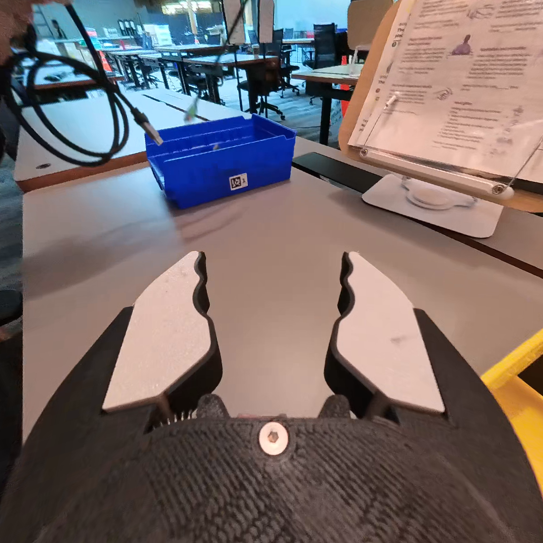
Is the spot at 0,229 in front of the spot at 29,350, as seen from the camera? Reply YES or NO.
NO

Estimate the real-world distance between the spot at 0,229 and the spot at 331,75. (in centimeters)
274.3

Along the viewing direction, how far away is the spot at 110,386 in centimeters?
6.4

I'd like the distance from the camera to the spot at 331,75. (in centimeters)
182.5

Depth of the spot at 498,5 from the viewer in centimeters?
29.2

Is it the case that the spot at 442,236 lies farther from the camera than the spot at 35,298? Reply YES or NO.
YES

